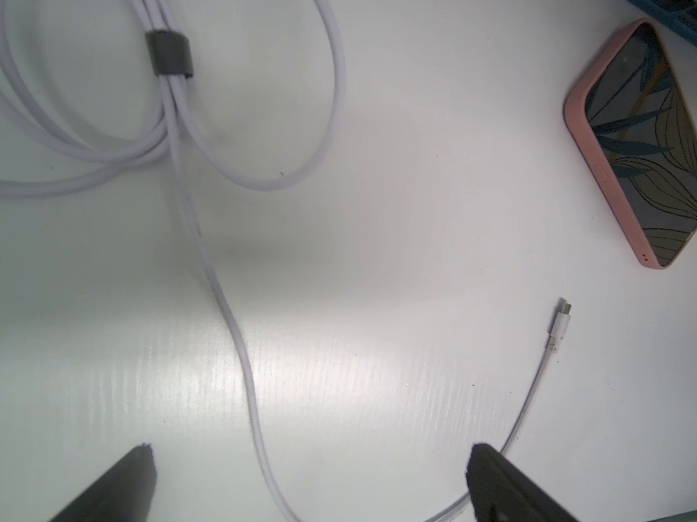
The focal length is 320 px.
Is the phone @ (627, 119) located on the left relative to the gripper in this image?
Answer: No
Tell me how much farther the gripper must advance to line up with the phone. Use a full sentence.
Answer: The forward offset of the phone from the gripper's fingertips along the gripper's pointing direction is 15.6 cm.
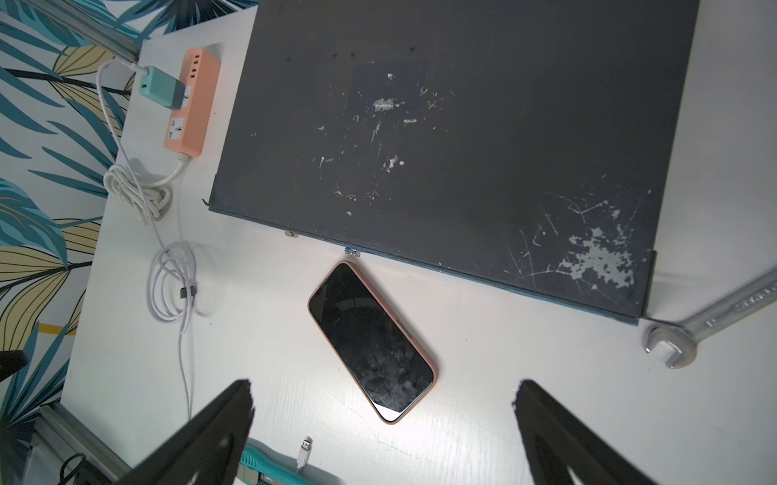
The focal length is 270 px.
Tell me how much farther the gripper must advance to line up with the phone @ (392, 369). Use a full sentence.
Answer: The forward offset of the phone from the gripper's fingertips along the gripper's pointing direction is 12.3 cm.
